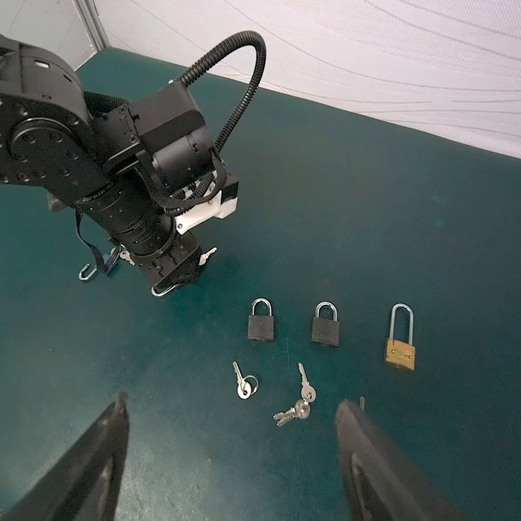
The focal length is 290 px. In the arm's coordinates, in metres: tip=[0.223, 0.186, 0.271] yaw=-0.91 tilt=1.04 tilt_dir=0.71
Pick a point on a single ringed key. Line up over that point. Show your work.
Single ringed key: pixel (242, 384)
Where the gripper would land: (252, 442)
Error right in the image ≈ -0.009 m
Error up in the image ≈ 0.054 m
Image right, in the arm's axes = (cos(yaw), sin(yaw)) = (cos(-0.91), sin(-0.91)) = (0.614, -0.790)
Image up, in the arm's axes = (-sin(yaw), cos(yaw)) = (0.790, 0.614)
Move = error right × image right + error up × image up = -0.009 × (0.614, -0.790) + 0.054 × (0.790, 0.614) = (0.037, 0.040) m
New position = tip + move = (0.223, 0.186) + (0.037, 0.040) = (0.260, 0.226) m
Length of the move = √(0.037² + 0.040²) = 0.054 m
Already lined up (within 0.02 m)? 0.054 ≥ 0.02, so no
